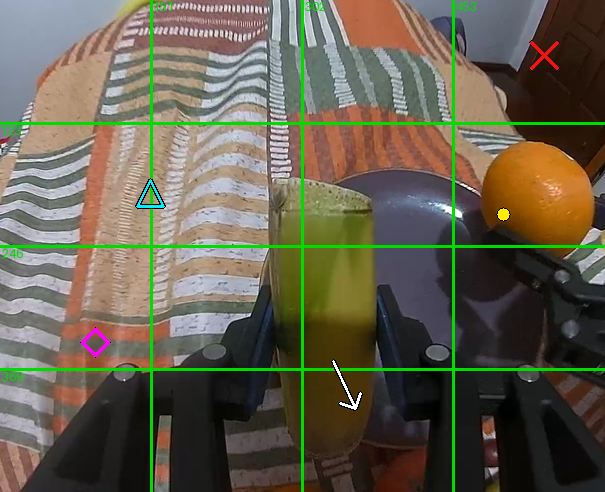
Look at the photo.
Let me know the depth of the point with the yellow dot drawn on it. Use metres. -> 0.124
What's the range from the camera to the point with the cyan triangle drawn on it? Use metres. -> 0.229
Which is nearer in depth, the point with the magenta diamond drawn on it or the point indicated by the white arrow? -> point indicated by the white arrow
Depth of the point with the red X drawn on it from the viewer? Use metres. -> 1.195
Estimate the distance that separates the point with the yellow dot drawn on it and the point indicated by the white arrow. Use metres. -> 0.108
